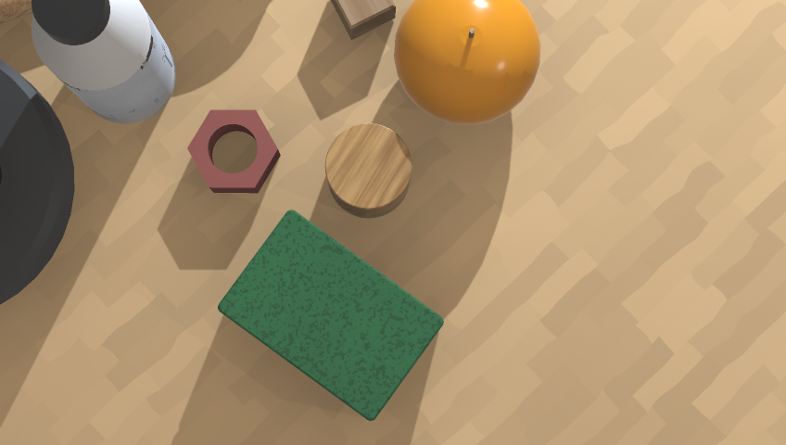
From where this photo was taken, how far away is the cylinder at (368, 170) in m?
0.704
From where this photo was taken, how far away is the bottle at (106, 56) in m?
0.635
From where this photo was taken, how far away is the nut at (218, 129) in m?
0.726
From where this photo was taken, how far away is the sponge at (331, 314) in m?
0.700
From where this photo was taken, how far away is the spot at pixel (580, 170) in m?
0.745
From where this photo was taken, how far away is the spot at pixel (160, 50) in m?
0.695
